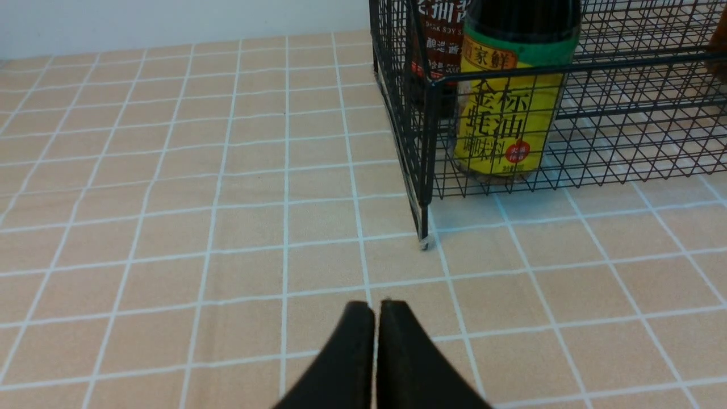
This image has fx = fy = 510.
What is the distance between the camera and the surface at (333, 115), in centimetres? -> ~44.3 cm
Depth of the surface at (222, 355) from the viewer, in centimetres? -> ~26.9 cm
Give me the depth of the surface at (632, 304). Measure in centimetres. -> ~29.0 cm
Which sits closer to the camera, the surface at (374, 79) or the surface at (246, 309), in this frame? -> The surface at (246, 309)
